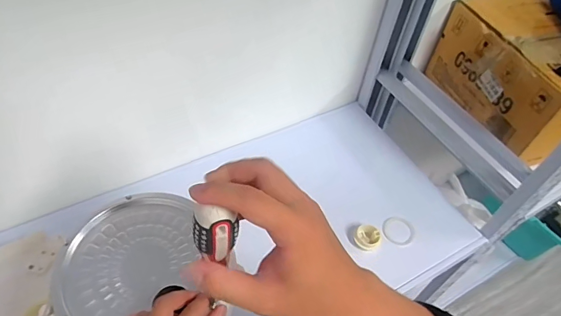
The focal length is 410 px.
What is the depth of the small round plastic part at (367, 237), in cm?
71.5
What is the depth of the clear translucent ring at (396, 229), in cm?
74.6
